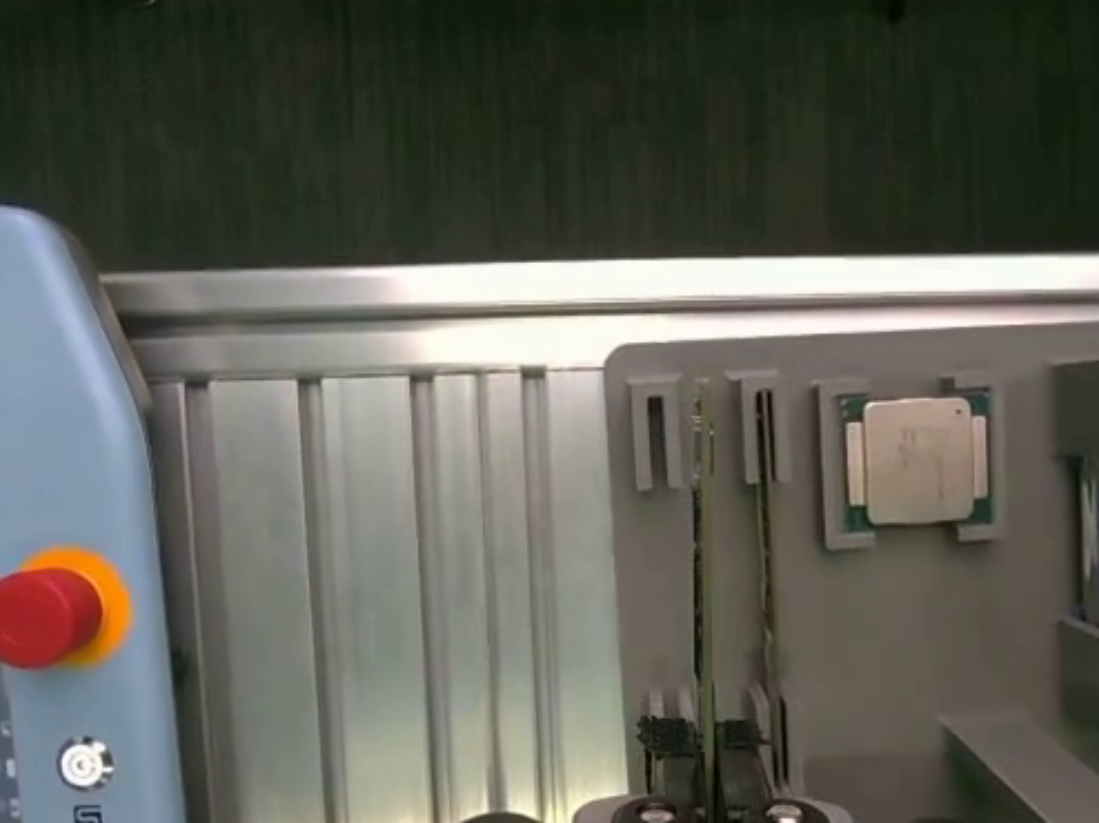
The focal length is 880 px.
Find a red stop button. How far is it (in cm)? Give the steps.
Position in the image: (43, 612)
Edges: (42, 568), (42, 668)
Apparent span = 668 - 568 = 100 px
Actual span ≈ 2.9 cm
Depth = focal length · actual span / apparent span = 880 · 2.9 / 100 = 25.5 cm
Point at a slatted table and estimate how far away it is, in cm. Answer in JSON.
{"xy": [403, 603], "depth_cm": 31.9}
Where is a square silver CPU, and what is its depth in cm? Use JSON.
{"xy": [917, 461], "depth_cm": 29.7}
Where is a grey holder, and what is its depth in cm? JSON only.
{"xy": [890, 670], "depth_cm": 31.6}
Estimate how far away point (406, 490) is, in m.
0.316
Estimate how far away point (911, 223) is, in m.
1.155
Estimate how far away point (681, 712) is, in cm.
30.8
